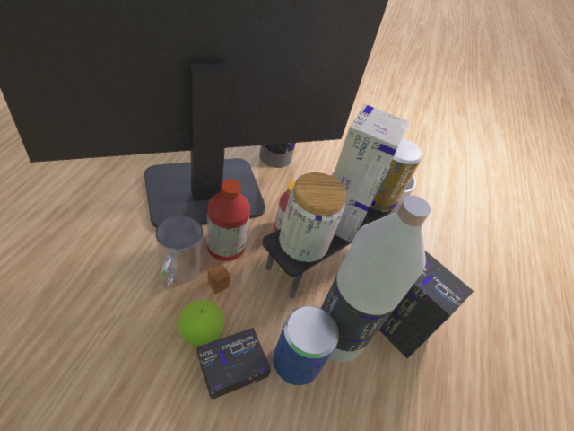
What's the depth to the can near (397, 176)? That's 64.4 centimetres.
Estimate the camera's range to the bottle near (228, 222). 61.8 centimetres, roughly.
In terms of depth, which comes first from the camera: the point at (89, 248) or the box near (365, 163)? The box near (365, 163), it seems.
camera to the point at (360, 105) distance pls Maybe 111.9 centimetres.
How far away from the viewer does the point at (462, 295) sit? 55.0 centimetres or so.
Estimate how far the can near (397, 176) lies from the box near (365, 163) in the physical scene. It comes to 12.8 centimetres.
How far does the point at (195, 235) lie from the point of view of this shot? Depth: 65.4 centimetres.
